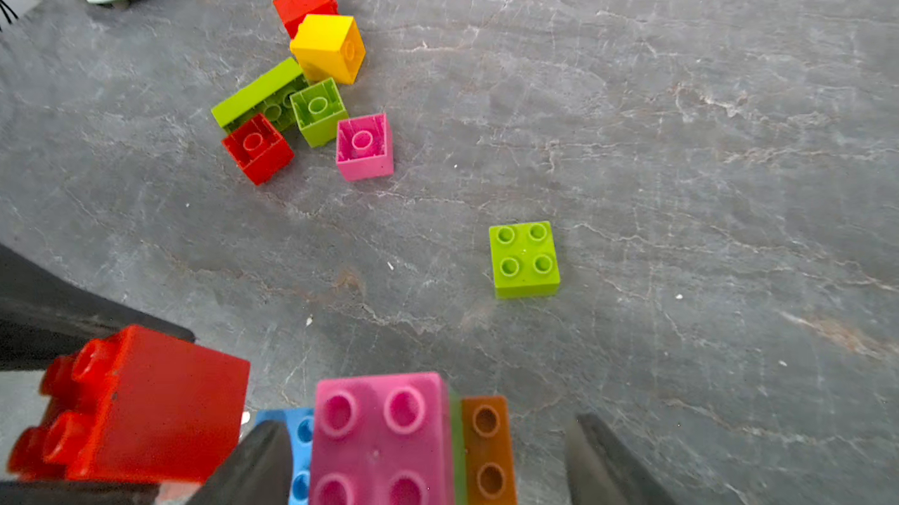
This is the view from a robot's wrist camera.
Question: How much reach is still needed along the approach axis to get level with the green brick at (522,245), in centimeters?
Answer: 12.2 cm

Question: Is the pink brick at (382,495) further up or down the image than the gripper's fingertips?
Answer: Down

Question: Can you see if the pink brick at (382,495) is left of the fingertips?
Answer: Yes

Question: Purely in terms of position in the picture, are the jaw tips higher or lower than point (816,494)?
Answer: Higher

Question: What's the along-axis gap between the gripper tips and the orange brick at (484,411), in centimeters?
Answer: 2.1 cm

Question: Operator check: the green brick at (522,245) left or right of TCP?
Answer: Right

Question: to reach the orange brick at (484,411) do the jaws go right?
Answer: Yes

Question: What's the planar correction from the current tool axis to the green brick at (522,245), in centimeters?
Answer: Right by 4.7 cm, then down by 3.1 cm

